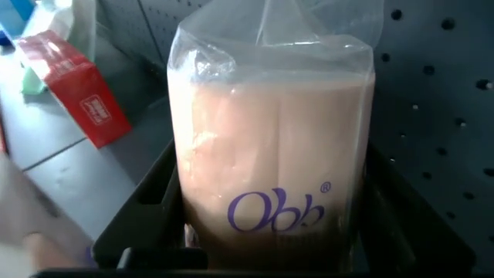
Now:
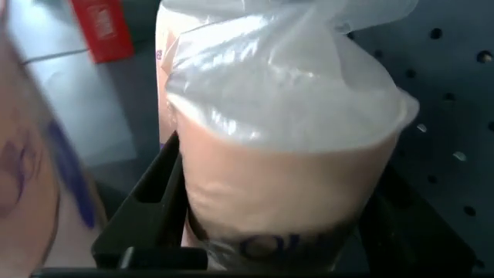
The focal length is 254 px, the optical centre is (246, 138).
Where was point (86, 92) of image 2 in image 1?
[96, 179]
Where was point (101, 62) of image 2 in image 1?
[103, 146]
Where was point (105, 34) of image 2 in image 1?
[101, 119]
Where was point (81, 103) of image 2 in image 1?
[95, 192]
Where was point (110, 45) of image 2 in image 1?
[108, 127]
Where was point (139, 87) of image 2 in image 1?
[145, 160]
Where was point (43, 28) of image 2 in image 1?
[40, 127]
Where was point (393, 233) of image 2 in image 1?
on the gripper
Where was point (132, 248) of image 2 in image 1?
on the gripper
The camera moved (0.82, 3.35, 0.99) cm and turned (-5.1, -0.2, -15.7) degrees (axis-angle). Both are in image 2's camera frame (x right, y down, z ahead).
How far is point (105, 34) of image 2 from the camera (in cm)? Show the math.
Same point in image 1: (101, 119)
Lens distortion: small
With the camera's turn undone = (101, 119) rotated by (5.1, 0.2, 15.7) degrees = (113, 57)
Disparity in y = 57 − 34 = 23 px
Pixels from centre = 57 − 138 = -81 px
Depth = (focal length × move down − pixels from centre × move ahead) / disparity = (254 × 3.35 − (-81) × 0.99) / 23 = (850.9 − (-80.19)) / 23 = 931.09 / 23 = 40.5 cm
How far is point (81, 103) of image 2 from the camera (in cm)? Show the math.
Same point in image 1: (95, 192)
Lens distortion: small
With the camera's turn undone = (95, 192) rotated by (5.1, 0.2, 15.7) degrees = (91, 127)
Disparity in y = 127 − 103 = 24 px
Pixels from centre = 127 − 138 = -11 px
Depth = (focal length × move down − pixels from centre × move ahead) / disparity = (254 × 3.35 − (-11) × 0.99) / 24 = (850.9 − (-10.89)) / 24 = 861.79 / 24 = 35.9 cm
